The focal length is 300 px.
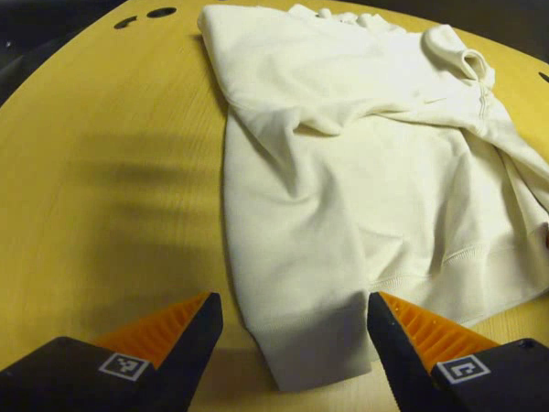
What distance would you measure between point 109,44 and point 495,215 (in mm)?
549

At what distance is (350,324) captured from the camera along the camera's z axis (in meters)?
0.153

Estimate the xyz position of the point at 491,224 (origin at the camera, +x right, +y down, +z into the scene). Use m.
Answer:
(0.173, 0.023, 0.189)

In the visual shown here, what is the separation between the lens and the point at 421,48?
30.5cm

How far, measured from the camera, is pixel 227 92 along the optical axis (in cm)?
24.3

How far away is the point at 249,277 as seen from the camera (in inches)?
6.78

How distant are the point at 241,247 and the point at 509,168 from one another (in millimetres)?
249

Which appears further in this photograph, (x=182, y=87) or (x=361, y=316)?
(x=182, y=87)

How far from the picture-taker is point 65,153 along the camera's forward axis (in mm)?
225

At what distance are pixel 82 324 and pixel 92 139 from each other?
0.606 ft

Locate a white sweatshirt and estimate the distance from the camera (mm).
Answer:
(374,182), 211 mm

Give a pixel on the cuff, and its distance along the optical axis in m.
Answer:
(314, 352), 0.147 m

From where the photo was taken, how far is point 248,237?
18.6 cm

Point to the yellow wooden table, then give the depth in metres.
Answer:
[80,200], 0.201 metres

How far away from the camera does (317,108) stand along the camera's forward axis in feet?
0.762

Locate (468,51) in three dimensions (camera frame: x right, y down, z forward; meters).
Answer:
(0.234, -0.205, 0.248)

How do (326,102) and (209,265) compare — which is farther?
(326,102)

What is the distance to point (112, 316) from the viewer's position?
0.520 ft

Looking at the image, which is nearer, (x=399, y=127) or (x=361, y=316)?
(x=361, y=316)

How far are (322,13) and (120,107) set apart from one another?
13.43 inches
